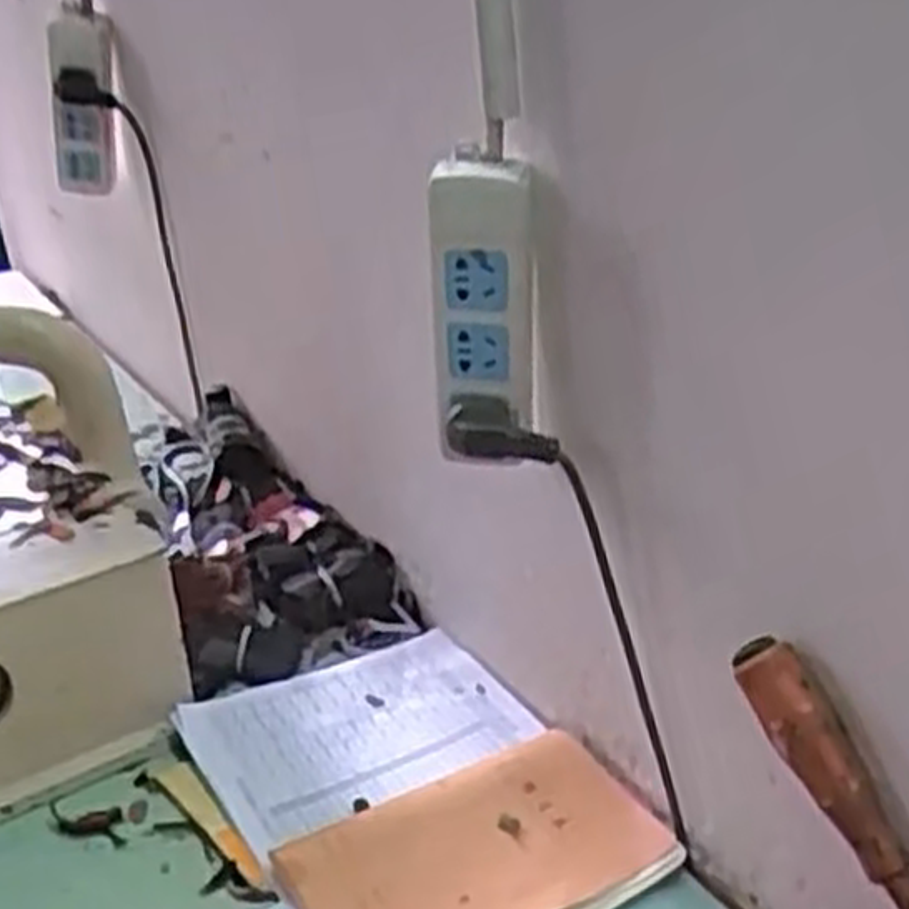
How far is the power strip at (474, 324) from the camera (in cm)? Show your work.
Opposite edges: (452, 155), (464, 457)
Physical span ≈ 16.6 cm
Apparent span = √((464 − 452)² + (457 − 155)²) = 302 px
Focal length ≈ 1300 px
Distance = focal length × physical span / apparent span = 1300 × 16.6 / 302 = 71.5 cm
